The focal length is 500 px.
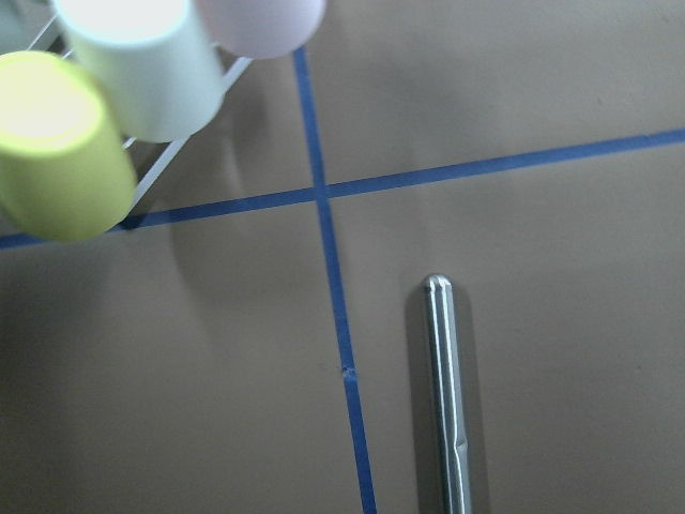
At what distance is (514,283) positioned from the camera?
1.171 feet

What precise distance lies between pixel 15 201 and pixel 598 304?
1.201 feet

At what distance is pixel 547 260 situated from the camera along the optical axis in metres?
0.355

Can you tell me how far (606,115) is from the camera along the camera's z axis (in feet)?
1.146

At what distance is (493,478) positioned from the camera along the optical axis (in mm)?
362

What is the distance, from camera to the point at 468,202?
14.06 inches

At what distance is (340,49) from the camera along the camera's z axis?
14.13 inches

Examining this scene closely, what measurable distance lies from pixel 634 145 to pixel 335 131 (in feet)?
0.691

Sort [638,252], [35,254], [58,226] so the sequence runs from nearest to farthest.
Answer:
[58,226], [638,252], [35,254]

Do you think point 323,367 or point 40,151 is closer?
point 40,151

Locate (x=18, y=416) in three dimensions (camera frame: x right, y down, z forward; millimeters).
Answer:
(-250, 120, 381)

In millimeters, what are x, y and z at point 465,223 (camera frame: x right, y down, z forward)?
(88, -26, 358)

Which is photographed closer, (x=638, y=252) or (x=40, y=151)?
(x=40, y=151)

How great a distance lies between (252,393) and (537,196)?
0.828 ft

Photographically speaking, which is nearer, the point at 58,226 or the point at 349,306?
the point at 58,226

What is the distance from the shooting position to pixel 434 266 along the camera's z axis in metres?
0.360

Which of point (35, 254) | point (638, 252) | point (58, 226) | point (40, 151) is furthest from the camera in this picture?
point (35, 254)

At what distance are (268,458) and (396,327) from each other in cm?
13.8

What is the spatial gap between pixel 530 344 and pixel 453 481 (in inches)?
4.37

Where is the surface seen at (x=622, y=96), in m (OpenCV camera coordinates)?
(0.196, -0.114, 0.348)

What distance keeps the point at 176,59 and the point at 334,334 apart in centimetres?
21.2

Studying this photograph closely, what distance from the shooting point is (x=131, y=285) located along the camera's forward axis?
1.225 feet

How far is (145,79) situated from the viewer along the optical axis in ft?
0.764
